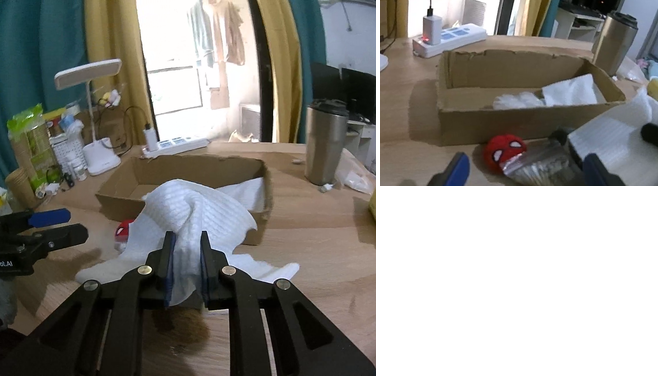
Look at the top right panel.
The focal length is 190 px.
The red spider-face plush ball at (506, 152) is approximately 3 cm in width.
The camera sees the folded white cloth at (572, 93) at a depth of 31 cm.
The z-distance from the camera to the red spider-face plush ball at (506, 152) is 20 cm.
